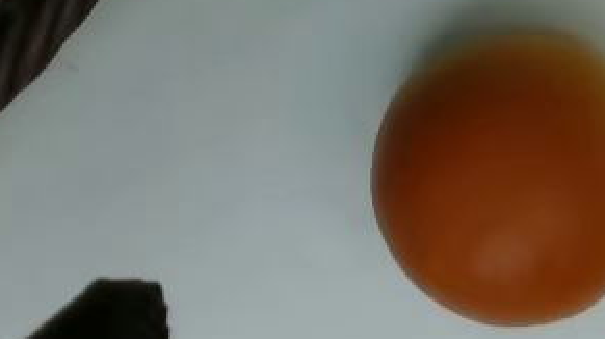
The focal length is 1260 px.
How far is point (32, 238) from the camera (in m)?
0.374
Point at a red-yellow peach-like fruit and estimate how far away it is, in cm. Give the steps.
Location: (516, 175)
Endpoints: (517, 34), (517, 325)
Size in the image = 325 - 34 = 291 px
Physical size ≈ 6.5 cm
Depth = focal length × physical size / size in the image = 1260 × 6.5 / 291 = 28.1 cm
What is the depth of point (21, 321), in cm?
38.1
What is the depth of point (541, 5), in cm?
32.1
